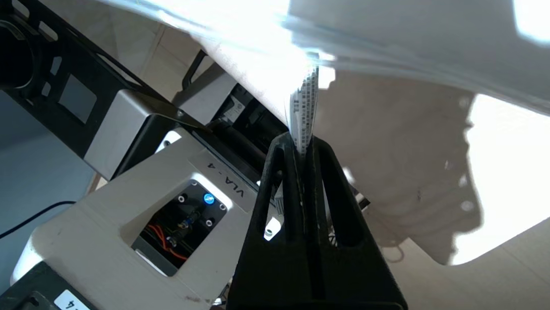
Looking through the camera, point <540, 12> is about 17.9cm away.
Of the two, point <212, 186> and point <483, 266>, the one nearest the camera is point <212, 186>.
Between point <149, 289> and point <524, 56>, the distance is 29.7cm.
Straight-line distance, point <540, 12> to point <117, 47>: 127.9cm.
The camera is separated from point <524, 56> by 18.7cm.
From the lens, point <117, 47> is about 118.3cm away.
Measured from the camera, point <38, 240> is 22.6cm away.
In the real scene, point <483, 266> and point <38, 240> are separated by 124.6cm, point to point.
